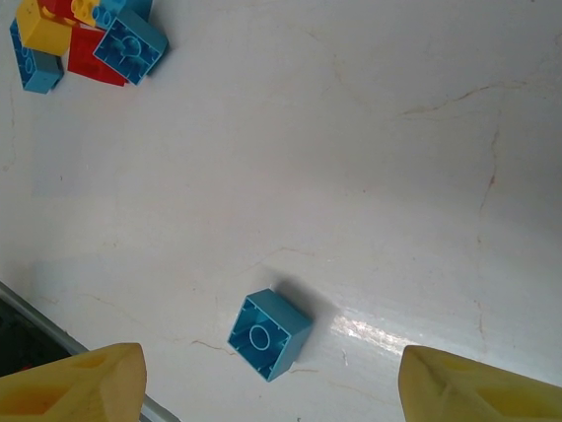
Question: Would pushing the blue lego at (270, 332) to the right, as seen from the camera, move it toward the blue brick at (132, 46)?
A) no B) yes
Answer: A) no

Question: In a selfie-style mirrored version of this photo, is the blue brick at (132, 46) on the left side?
A) no B) yes
Answer: A) no

Question: Scanning the photo bottom row first and moving up, which gets encountered earlier, the blue lego at (270, 332) or the blue brick at (132, 46)?
A) the blue brick B) the blue lego
Answer: B) the blue lego

